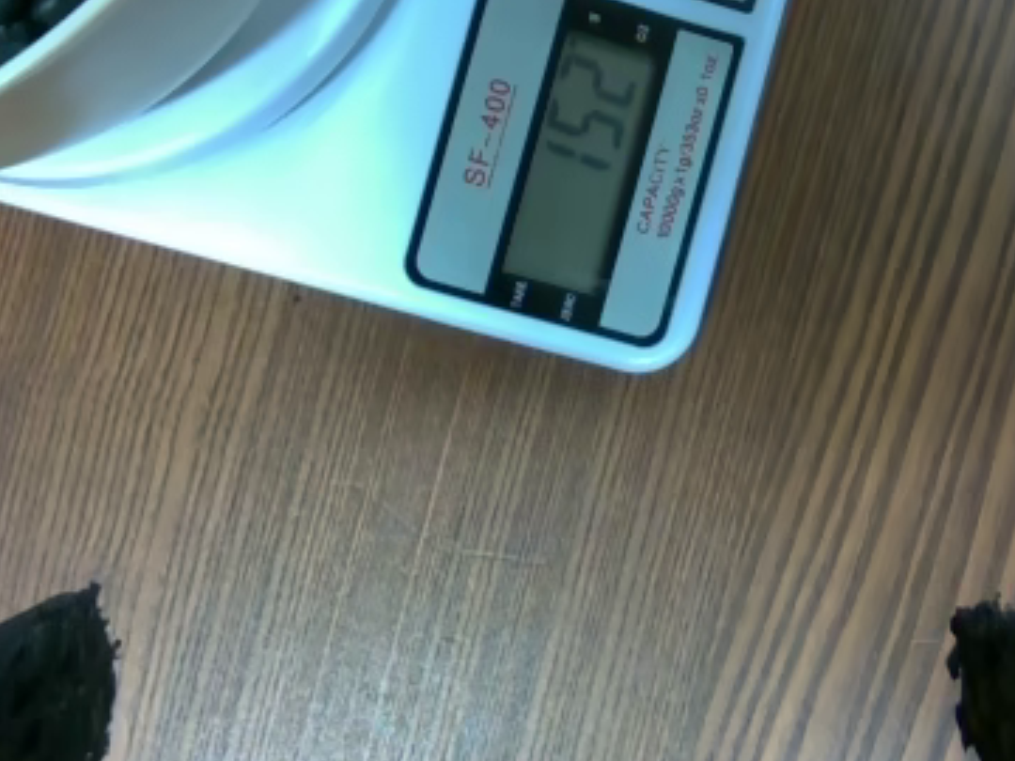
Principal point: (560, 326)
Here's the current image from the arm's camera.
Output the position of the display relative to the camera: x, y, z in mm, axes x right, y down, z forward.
(5, -36, 188)
